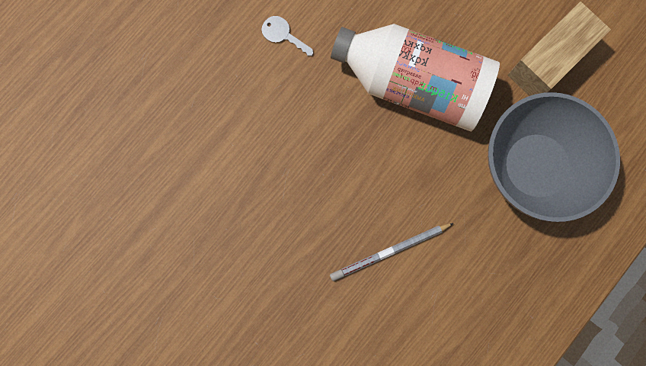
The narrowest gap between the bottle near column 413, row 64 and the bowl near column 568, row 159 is 1.5 cm.
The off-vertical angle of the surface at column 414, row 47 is 75 degrees.
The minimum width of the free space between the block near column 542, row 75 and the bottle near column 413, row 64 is 1.9 cm.
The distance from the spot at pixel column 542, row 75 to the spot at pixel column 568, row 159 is 8.5 cm.
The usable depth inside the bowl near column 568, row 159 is 4.4 cm.
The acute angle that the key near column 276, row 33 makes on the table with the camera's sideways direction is 26 degrees.
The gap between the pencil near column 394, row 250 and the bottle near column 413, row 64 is 8.4 cm.
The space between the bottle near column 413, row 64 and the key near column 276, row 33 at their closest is 2.6 cm.
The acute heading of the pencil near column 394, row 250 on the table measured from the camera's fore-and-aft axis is 63 degrees.
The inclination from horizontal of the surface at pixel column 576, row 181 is 50 degrees.
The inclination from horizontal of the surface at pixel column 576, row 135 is 55 degrees.
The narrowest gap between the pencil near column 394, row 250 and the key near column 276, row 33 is 19.5 cm.
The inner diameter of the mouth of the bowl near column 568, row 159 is 10.6 cm.
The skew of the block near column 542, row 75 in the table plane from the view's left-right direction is 44 degrees.
